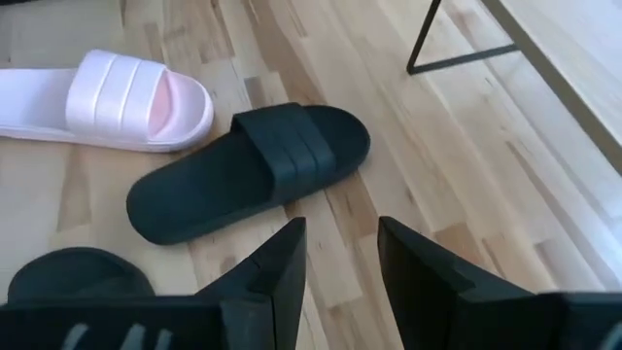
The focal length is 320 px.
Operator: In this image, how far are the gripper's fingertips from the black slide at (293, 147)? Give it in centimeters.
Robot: 18.5 cm.
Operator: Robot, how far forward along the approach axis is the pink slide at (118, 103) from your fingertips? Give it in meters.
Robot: 0.213 m.
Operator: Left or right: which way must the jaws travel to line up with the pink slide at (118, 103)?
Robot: Left.
